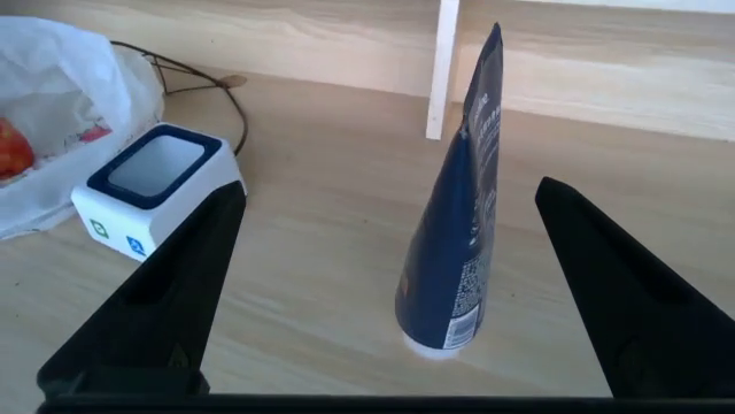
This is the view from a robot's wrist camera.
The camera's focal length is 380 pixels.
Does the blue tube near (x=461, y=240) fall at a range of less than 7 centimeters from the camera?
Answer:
no
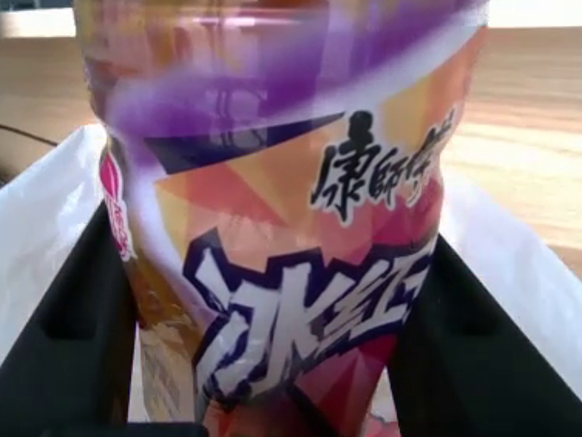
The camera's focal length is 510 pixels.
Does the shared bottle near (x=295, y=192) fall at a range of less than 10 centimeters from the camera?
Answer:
yes
